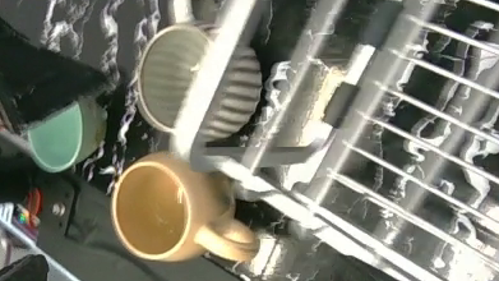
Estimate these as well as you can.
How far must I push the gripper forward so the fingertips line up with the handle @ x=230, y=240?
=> about 15.4 cm
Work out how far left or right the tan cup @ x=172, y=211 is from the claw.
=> 1.8 cm left
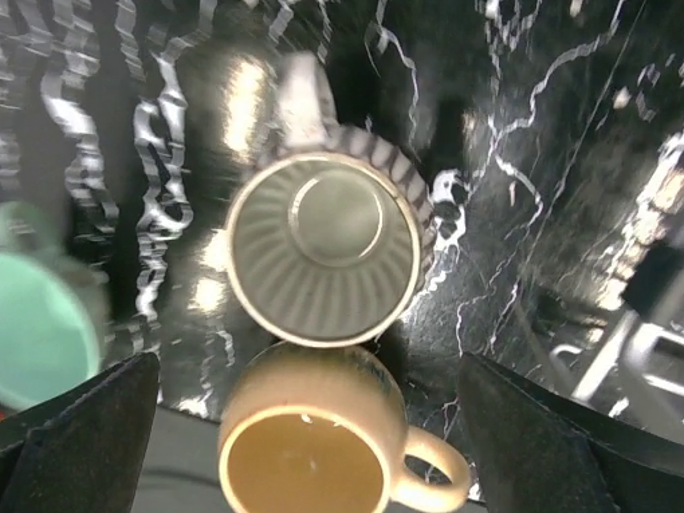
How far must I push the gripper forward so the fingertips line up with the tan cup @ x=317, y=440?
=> about 5.6 cm
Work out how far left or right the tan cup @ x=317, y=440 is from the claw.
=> 0.5 cm right
